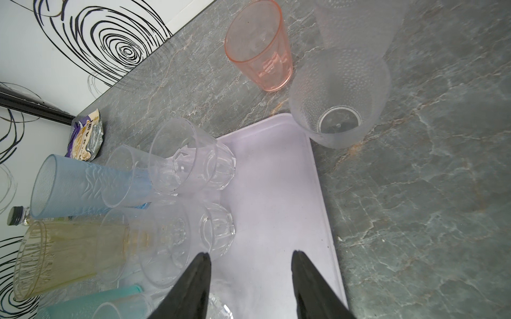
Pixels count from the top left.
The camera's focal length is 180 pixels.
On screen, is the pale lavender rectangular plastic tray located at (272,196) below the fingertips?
no
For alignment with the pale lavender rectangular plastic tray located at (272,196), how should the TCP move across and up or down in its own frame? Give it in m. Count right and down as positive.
(0.027, 0.055)
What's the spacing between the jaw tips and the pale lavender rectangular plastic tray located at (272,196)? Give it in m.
0.138
